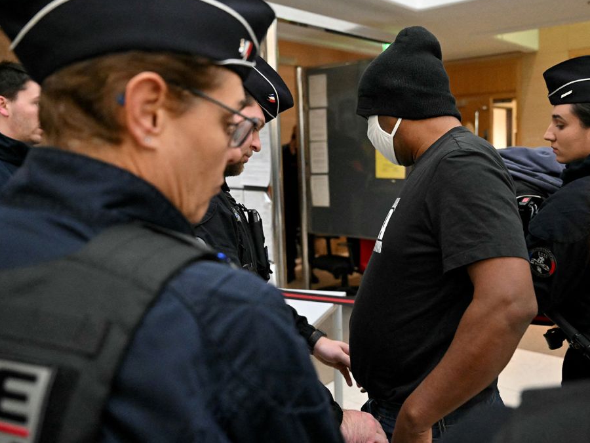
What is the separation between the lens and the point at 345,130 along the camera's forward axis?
178 inches

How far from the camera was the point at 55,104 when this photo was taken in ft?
2.21

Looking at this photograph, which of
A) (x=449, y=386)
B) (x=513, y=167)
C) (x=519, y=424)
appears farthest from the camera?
(x=513, y=167)

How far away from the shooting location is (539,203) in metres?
2.08

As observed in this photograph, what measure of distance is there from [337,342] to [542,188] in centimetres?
118

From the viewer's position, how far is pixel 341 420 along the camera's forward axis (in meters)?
1.17

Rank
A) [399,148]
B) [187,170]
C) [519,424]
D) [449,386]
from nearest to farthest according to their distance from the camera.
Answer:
1. [519,424]
2. [187,170]
3. [449,386]
4. [399,148]

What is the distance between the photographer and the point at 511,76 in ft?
24.9

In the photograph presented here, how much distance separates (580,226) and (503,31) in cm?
485

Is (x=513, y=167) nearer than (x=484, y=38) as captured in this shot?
Yes

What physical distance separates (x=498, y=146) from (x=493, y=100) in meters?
0.72

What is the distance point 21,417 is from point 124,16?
447 mm

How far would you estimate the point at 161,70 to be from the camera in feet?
2.10

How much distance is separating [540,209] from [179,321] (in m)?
1.56

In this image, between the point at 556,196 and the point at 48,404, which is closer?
the point at 48,404

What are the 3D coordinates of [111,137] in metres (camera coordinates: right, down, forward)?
(-0.22, -0.10, 0.65)

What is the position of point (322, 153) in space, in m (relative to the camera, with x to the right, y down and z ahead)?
(0.25, -0.61, 4.68)

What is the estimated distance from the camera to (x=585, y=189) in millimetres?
1639

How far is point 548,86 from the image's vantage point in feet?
6.55

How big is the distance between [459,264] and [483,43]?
6289mm

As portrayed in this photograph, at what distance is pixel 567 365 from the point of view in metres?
1.69

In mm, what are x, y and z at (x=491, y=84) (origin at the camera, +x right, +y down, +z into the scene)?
(2995, -2091, 7767)
